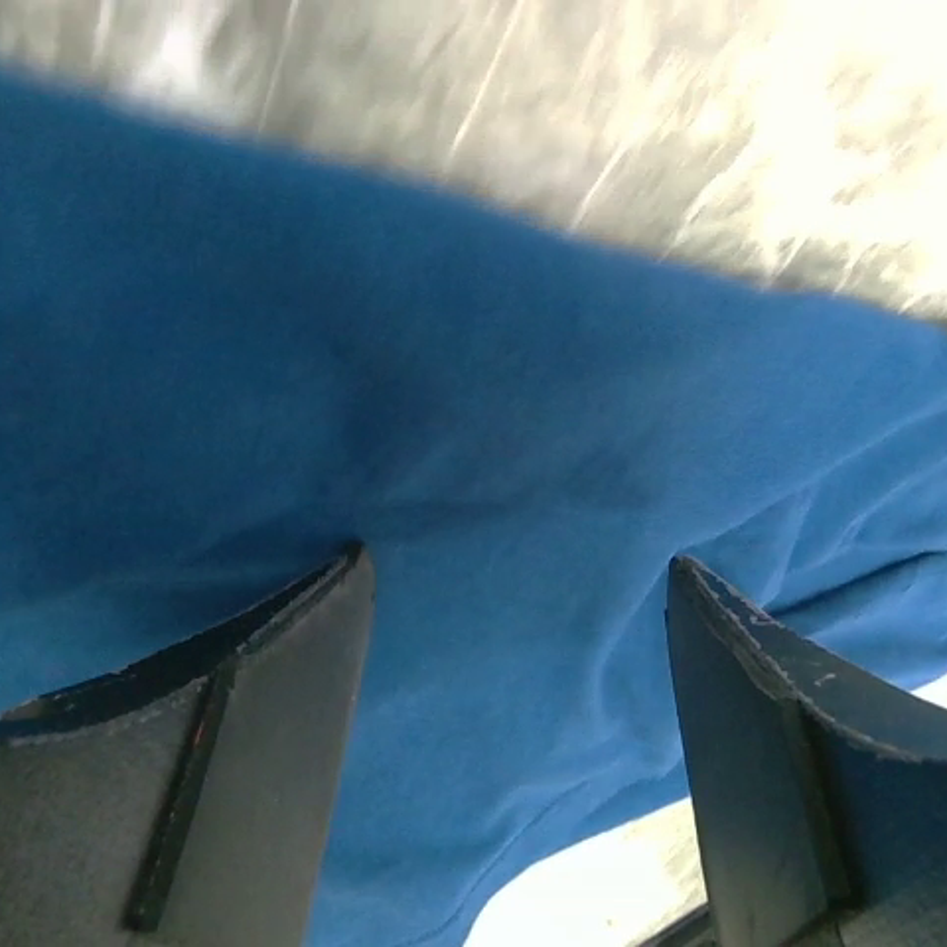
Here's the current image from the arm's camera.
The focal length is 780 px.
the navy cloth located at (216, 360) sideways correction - Left by 41 mm.
